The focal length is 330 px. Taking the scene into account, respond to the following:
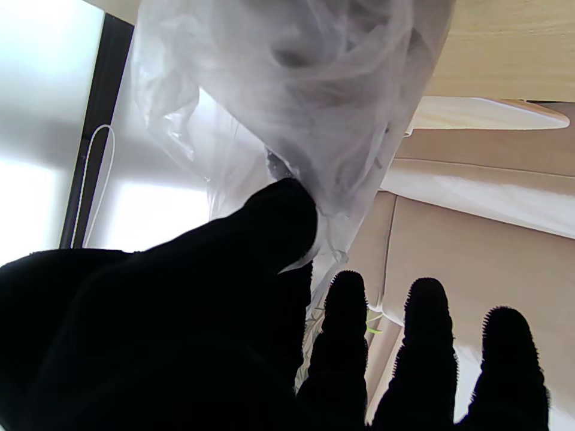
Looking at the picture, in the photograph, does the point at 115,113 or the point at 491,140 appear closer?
the point at 491,140

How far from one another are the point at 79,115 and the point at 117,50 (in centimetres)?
18.2

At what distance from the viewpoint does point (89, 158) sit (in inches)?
33.79

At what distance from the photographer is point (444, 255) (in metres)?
0.545

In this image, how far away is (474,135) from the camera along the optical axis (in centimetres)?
50.0

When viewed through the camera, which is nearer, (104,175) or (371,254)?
(371,254)

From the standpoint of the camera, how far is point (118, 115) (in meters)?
0.858

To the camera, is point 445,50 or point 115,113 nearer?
point 445,50

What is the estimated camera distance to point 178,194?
1055 mm

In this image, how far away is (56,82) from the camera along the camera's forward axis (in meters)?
0.747

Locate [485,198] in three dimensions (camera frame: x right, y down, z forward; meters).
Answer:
(0.300, -0.026, 0.487)

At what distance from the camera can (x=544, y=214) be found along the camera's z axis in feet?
1.414

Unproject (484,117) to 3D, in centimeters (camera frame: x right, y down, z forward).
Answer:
(29.8, -14.8, 48.5)

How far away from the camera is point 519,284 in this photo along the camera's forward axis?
45.6cm

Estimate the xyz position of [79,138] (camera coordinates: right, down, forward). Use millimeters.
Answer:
(-517, -192, 825)

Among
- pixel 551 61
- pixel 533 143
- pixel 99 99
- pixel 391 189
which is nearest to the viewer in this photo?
pixel 551 61

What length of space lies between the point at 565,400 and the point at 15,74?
3.604 feet

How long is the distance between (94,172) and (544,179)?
3.192ft

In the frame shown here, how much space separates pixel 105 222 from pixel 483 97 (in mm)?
963

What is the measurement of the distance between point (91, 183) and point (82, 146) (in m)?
0.101

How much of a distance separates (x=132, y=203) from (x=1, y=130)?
342 millimetres

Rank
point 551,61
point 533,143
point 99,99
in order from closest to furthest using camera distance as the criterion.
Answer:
1. point 551,61
2. point 533,143
3. point 99,99

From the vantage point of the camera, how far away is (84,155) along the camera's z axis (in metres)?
0.847
